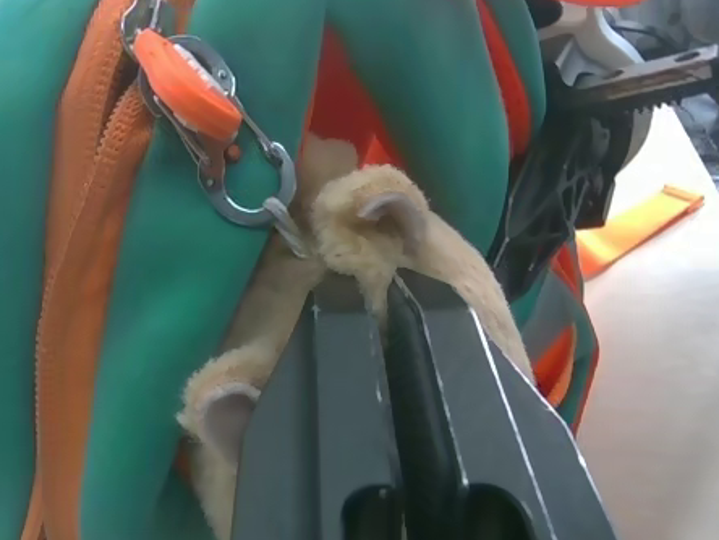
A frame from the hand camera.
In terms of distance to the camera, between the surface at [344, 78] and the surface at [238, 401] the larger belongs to the surface at [344, 78].
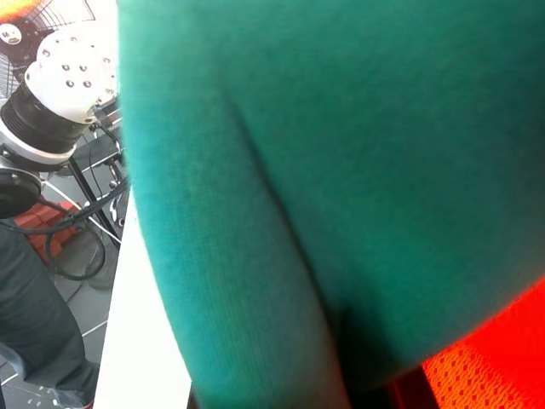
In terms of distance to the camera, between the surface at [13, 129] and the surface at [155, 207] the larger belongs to the surface at [13, 129].
